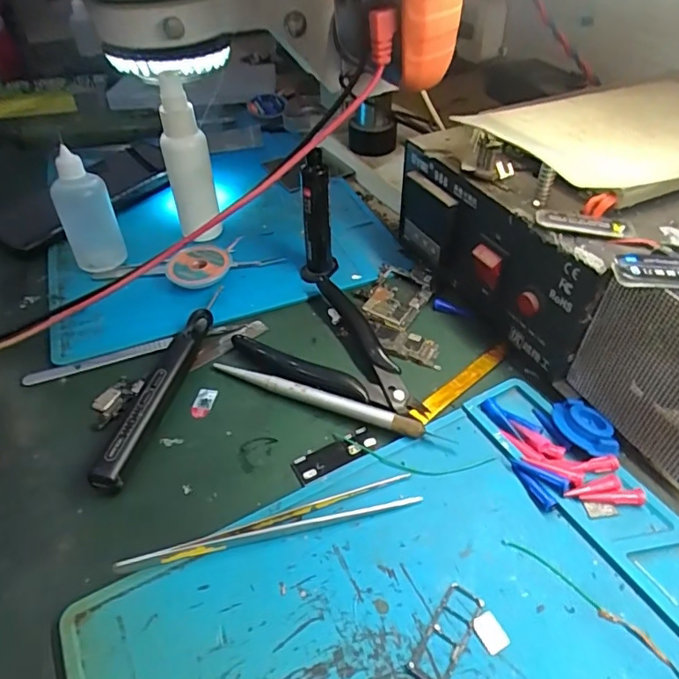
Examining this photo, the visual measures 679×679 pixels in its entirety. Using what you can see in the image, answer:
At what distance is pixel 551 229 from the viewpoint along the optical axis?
0.250 m

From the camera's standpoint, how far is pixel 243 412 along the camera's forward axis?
0.290m

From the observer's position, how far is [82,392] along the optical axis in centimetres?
30.2

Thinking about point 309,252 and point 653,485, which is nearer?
point 653,485

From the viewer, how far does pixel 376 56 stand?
251 mm

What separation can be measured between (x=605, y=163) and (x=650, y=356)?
0.320 ft

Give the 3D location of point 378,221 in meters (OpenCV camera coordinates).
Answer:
(0.031, -0.094, 0.416)

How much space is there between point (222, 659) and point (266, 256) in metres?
0.266

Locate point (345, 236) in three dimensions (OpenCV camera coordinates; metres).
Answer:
(0.004, -0.081, 0.408)

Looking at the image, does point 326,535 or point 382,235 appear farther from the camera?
point 382,235

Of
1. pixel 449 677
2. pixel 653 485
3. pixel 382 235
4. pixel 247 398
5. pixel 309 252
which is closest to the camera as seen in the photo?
pixel 449 677

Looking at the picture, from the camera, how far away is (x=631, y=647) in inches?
7.82

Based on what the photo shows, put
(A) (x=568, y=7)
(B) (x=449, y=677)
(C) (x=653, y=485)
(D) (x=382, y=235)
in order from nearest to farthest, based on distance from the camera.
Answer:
(B) (x=449, y=677), (C) (x=653, y=485), (D) (x=382, y=235), (A) (x=568, y=7)

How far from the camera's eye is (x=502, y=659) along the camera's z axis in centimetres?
19.7

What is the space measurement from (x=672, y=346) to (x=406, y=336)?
14.2cm

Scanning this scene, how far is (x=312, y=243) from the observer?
1.151ft

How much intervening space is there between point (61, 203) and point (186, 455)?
0.691 ft

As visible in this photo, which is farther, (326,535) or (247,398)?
(247,398)

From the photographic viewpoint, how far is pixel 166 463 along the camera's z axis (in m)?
0.265

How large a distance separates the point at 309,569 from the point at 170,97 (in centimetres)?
30.1

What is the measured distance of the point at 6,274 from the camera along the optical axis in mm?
388

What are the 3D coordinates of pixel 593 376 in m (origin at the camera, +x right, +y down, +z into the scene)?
(0.130, 0.019, 0.269)

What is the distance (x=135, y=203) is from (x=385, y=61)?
0.273m
